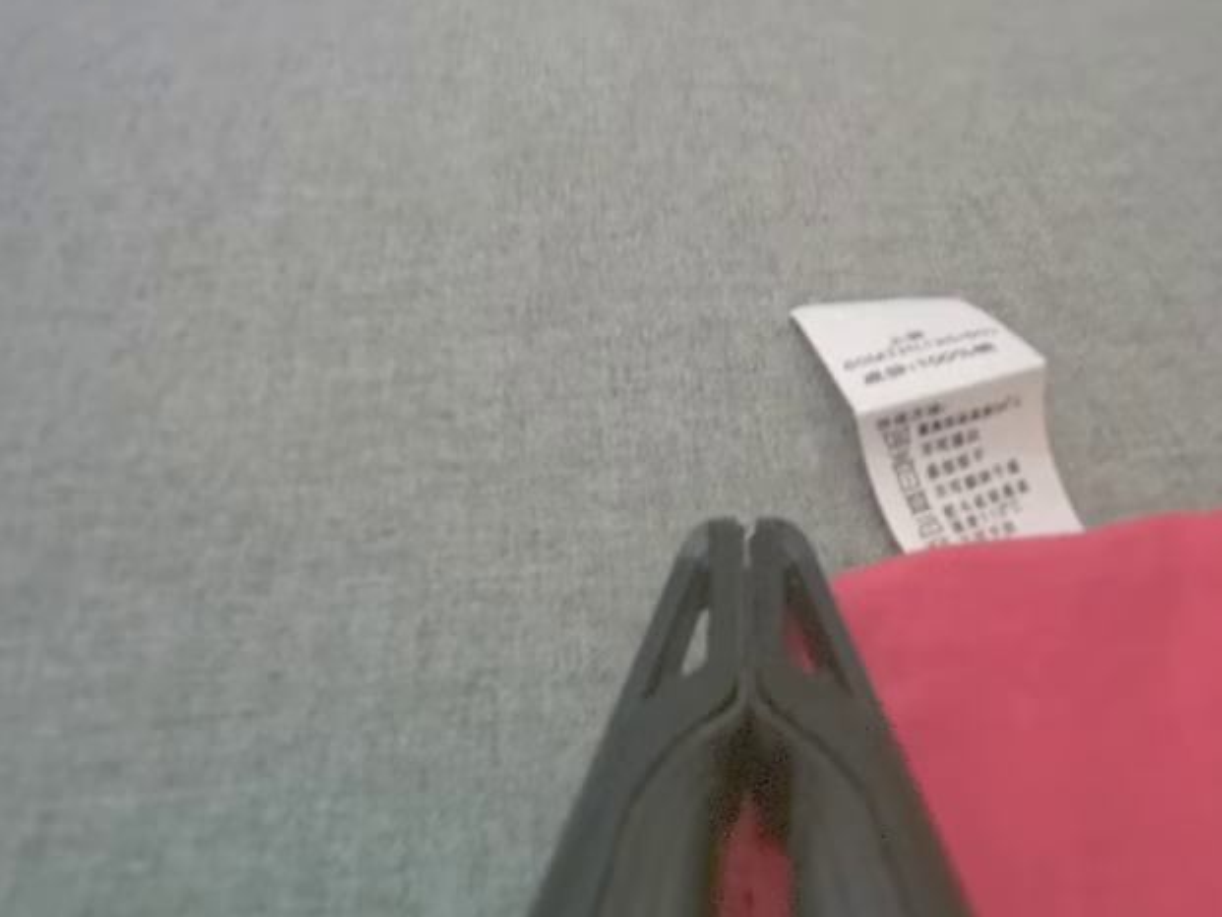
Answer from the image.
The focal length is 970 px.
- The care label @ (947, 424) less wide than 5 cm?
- Yep
